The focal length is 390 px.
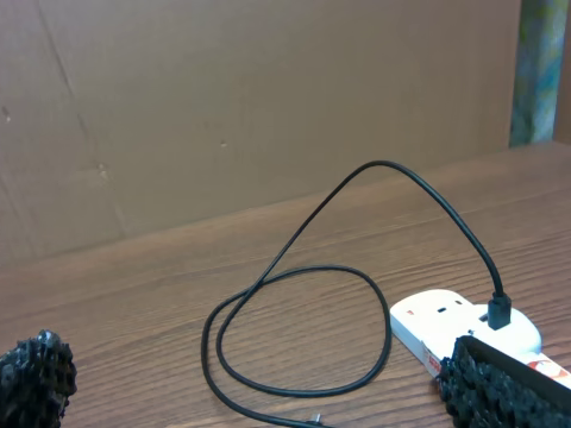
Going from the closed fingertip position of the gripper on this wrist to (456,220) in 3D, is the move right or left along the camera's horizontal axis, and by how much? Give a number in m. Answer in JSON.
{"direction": "right", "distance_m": 0.118}

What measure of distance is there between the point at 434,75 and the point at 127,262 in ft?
1.788

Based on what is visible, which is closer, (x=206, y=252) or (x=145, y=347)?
(x=145, y=347)

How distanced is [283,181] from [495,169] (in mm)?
331

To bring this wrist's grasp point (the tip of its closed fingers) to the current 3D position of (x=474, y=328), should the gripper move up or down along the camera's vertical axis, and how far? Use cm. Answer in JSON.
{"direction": "down", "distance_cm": 4.2}

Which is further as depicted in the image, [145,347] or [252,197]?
[252,197]

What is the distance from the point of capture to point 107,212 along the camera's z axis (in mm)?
605

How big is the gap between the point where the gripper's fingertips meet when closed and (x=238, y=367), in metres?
0.264

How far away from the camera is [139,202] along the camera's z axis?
60.8cm

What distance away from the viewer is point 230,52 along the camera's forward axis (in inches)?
21.57

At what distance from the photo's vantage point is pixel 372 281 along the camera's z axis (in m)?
0.418

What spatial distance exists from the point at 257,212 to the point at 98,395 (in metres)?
0.356

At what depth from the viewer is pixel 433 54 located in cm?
59.7

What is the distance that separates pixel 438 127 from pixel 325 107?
195 mm

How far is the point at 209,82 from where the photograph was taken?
55.8 cm

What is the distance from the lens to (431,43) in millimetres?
590

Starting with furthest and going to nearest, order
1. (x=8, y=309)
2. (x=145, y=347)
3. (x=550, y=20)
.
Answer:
(x=550, y=20) → (x=8, y=309) → (x=145, y=347)

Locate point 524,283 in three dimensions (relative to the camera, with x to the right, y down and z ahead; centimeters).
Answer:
(22.5, 6.6, 37.5)

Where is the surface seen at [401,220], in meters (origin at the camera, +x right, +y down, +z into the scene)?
(0.153, 0.009, 0.523)

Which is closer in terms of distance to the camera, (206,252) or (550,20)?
(206,252)

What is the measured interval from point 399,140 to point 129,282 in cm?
46.7

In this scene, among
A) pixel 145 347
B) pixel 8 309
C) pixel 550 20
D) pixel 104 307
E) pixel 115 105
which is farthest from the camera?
pixel 550 20

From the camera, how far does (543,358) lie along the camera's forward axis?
26.9 centimetres

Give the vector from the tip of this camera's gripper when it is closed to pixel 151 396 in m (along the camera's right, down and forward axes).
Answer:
(-0.109, 0.122, 0.228)

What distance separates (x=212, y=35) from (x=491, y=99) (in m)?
0.455

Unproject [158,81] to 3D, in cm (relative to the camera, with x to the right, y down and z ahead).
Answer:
(-18.4, -19.2, 54.6)

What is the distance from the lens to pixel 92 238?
2.024 feet
